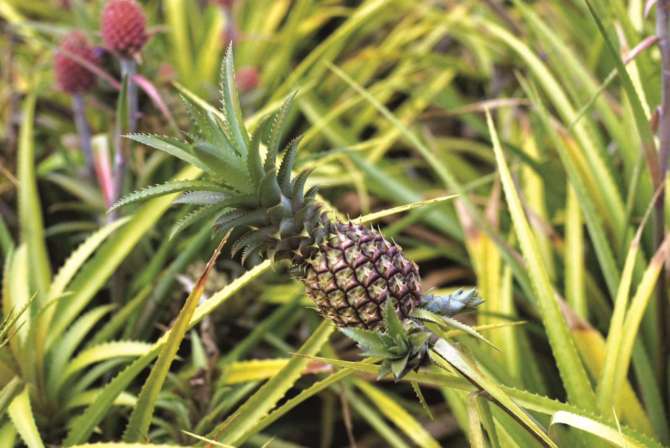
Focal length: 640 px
Query: Where along the depth axis is the curved leaf located at <168, 190>, counting from the camera? Roughly is fine.
Result: 453 mm
Query: Need depth of pixel <468, 300> from the camera. Roughly is fine.
Result: 464 mm
Query: Along the viewing direction, how far away is pixel <381, 339>? Roughly is fine.
Result: 437 mm
Query: What's the depth to pixel <12, 293>? Roughly is fine.
Result: 673 mm
Query: What is the depth value of pixel <305, 219>? Roughly is fine.
Result: 475 mm
Query: Now find how far pixel <305, 219> is from the curved leaf located at <168, 190>. Roughly is fine.
Result: 101 mm
